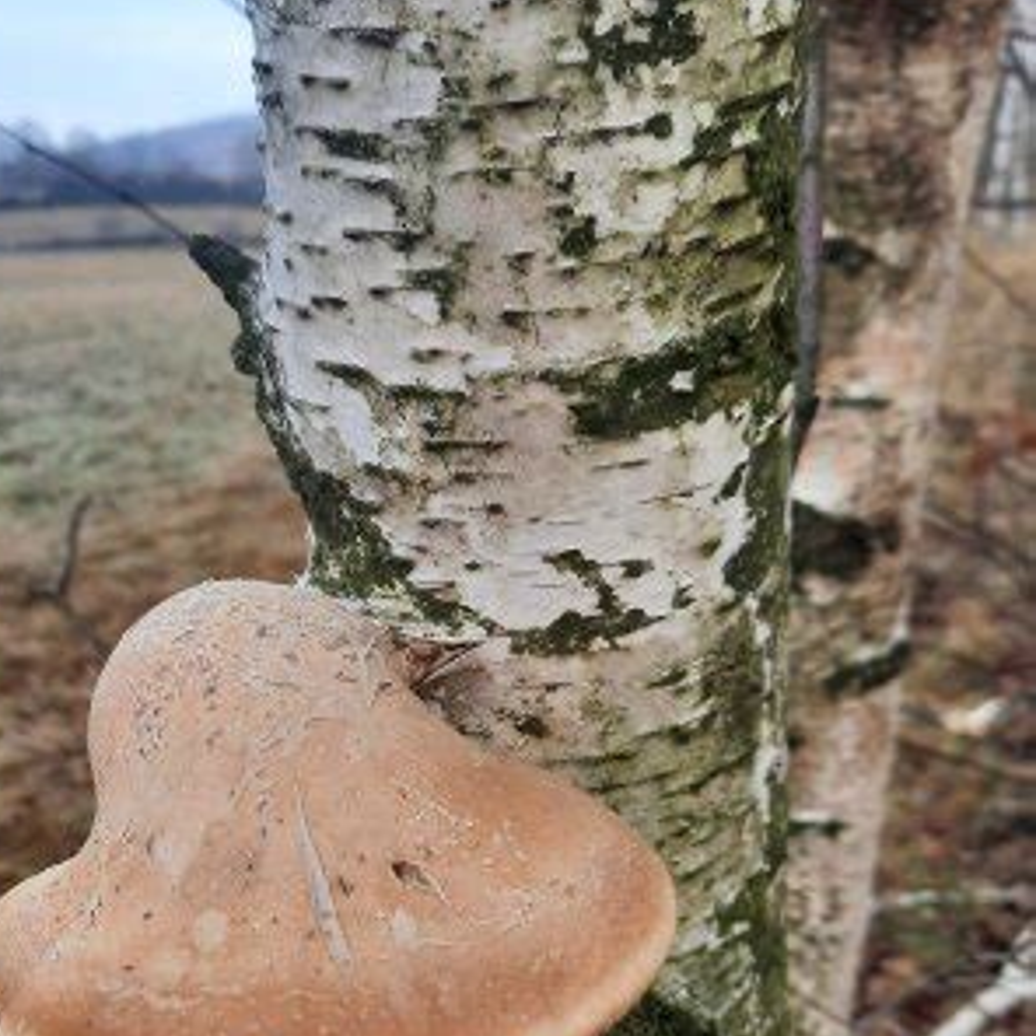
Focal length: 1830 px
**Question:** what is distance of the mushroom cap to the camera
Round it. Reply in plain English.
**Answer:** Somewhere near 16 in.

